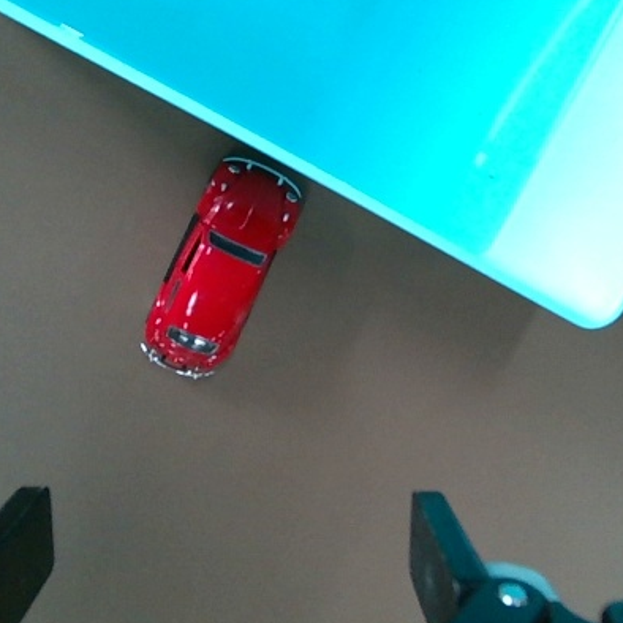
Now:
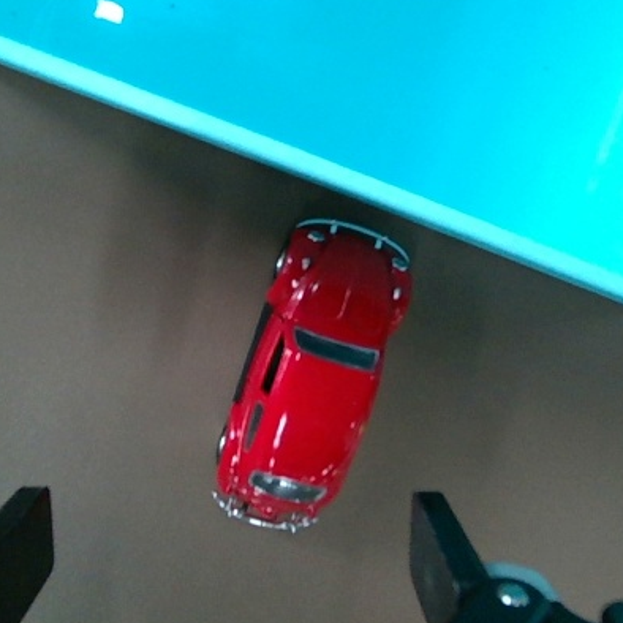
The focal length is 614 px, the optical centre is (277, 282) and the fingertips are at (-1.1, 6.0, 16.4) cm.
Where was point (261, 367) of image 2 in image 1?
[184, 256]
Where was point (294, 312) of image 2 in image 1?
[212, 219]
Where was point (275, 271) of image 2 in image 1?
[204, 190]
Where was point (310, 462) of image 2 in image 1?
[211, 327]
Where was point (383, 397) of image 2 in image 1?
[268, 289]
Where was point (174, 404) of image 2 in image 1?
[120, 277]
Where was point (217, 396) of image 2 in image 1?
[152, 275]
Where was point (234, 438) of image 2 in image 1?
[160, 306]
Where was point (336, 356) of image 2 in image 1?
[236, 253]
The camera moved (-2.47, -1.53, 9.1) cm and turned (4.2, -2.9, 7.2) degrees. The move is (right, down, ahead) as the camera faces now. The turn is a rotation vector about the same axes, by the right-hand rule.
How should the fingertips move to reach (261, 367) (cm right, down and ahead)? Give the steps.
Match in image 1: (184, 256)
Lens distortion: small
With the camera's turn undone = (184, 256) rotated by (-4.2, 2.9, -7.2) degrees = (216, 311)
Shift in y = 311 - 367 = -56 px
Pixels from centre = 311 - 282 = 29 px
Depth = (focal length * move down - pixels from centre * move ahead) / shift = (614 * (-1.53) - 29 * 9.1) / (-56) = (-939.42 - 263.9) / (-56) = -1203.32 / (-56) = 21.5 cm
Right of the camera = (x - centre x) * depth / focal length = (261 - 277) * 21.5 / 614 = -0.6 cm
Down from the camera = (y - centre y) * depth / focal length = (367 - 282) * 21.5 / 614 = 3.0 cm
From the fingertips = (right, down, depth) - fingertips = (-0.6, 3.0, 21.5) - (-1.1, 6.0, 16.4) = (0.5, -3.0, 5.1) cm
Between the fingers? no
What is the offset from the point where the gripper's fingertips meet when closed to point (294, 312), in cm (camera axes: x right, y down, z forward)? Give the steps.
Match in image 1: (212, 219)
Lens distortion: small
With the camera's turn undone = (212, 219) rotated by (-4.2, 2.9, -7.2) degrees = (239, 271)
Shift in x = 239 - 294 = -55 px
Pixels from centre = 239 - 277 = -38 px
Depth = (focal length * move right - pixels from centre * move ahead) / shift = (614 * (-2.47) - (-38) * 9.1) / (-55) = (-1516.58 - (-345.8)) / (-55) = -1170.78 / (-55) = 21.3 cm
Right of the camera = (x - centre x) * depth / focal length = (294 - 277) * 21.3 / 614 = 0.6 cm
Down from the camera = (y - centre y) * depth / focal length = (312 - 282) * 21.3 / 614 = 1.0 cm
From the fingertips = (right, down, depth) - fingertips = (0.6, 1.0, 21.3) - (-1.1, 6.0, 16.4) = (1.7, -5.0, 4.9) cm
Between the fingers? no
